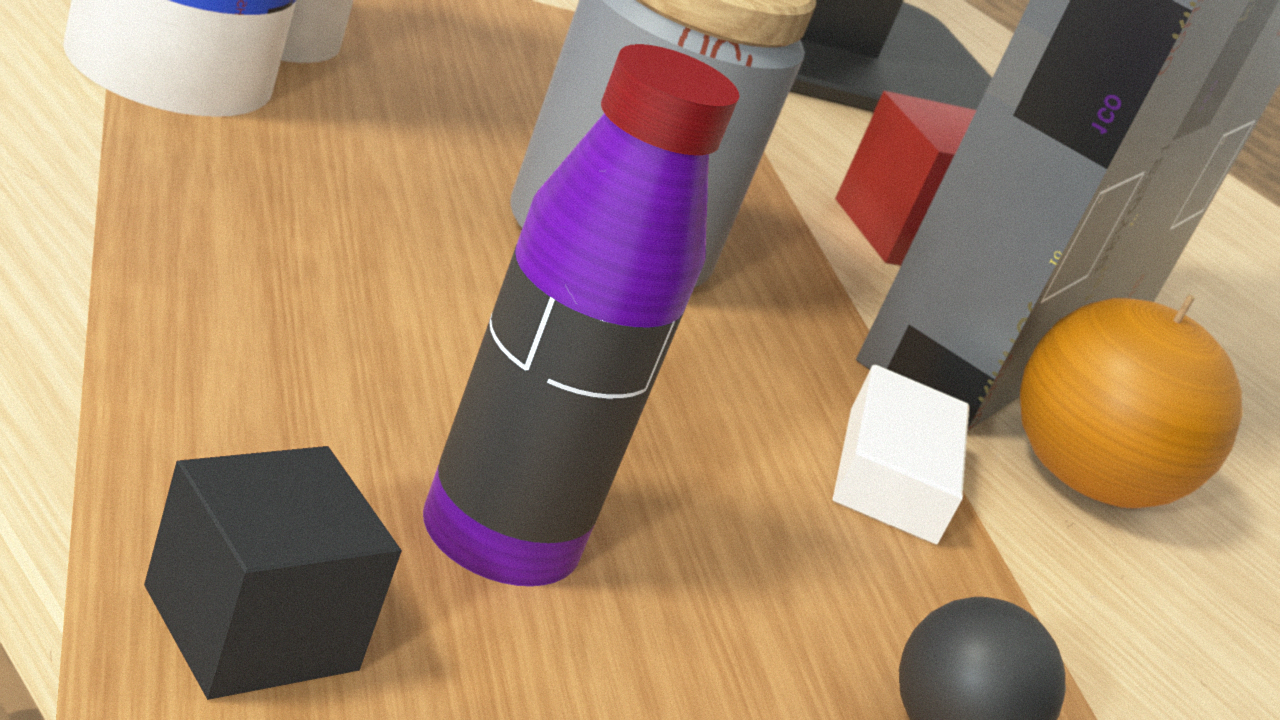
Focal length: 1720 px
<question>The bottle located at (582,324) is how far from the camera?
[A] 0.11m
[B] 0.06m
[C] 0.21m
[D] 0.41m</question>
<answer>D</answer>
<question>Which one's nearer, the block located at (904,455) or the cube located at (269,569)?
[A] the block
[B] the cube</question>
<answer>B</answer>
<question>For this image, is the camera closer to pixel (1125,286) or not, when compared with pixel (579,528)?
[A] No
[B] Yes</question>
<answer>A</answer>
